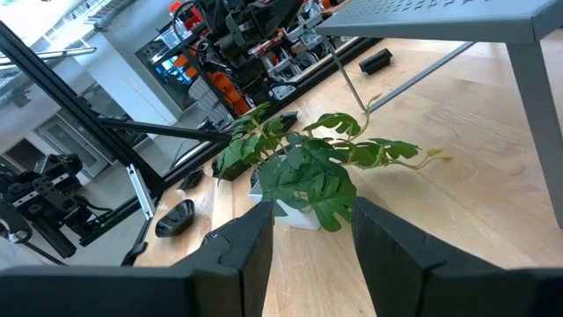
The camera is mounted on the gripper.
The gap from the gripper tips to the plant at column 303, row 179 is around 14.8 cm.
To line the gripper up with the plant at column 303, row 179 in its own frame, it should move 0.8 cm to the right and 5.0 cm down.
